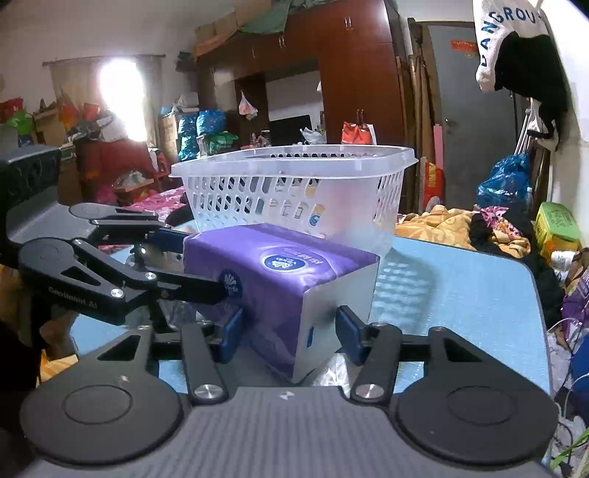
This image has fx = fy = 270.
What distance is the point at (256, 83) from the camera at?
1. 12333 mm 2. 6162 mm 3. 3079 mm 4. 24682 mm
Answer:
3
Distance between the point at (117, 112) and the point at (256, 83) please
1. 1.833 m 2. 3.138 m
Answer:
1
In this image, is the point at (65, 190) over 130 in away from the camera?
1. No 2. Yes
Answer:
1
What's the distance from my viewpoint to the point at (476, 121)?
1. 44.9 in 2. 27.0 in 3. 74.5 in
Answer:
3
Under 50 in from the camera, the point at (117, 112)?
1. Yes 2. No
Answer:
2
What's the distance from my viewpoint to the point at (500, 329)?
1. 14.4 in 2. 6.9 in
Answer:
2
